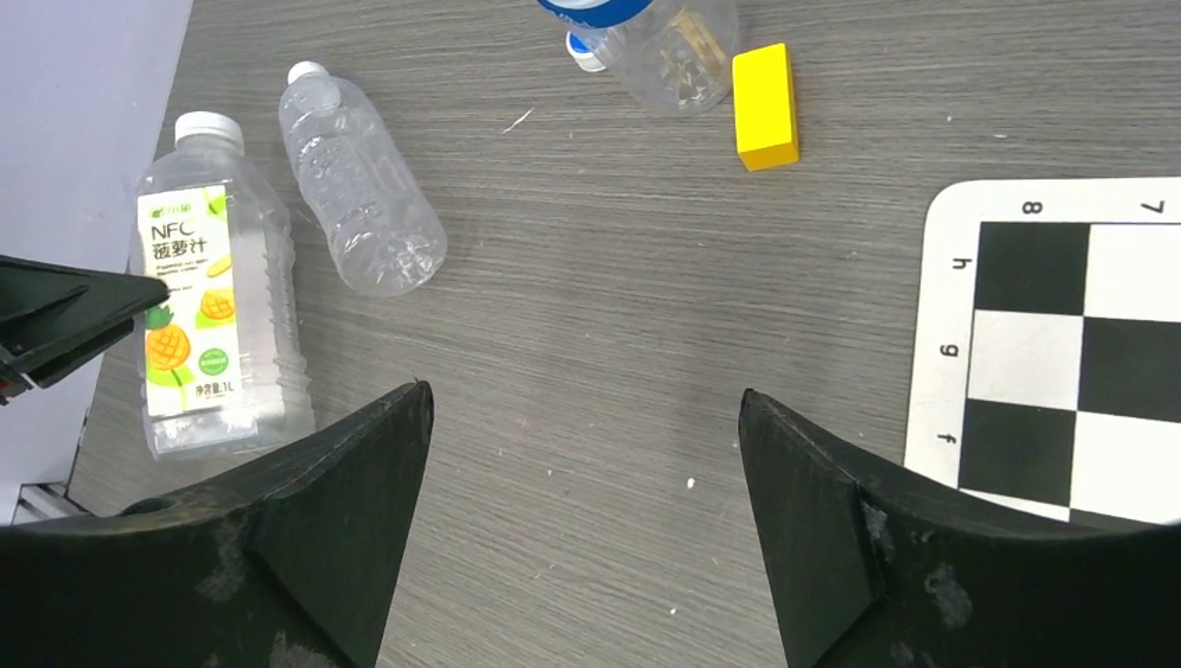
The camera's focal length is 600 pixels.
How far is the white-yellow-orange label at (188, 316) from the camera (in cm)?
37.6
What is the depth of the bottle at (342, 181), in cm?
35.5
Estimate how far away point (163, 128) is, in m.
0.572
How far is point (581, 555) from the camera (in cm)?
31.6
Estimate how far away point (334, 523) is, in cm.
9.7
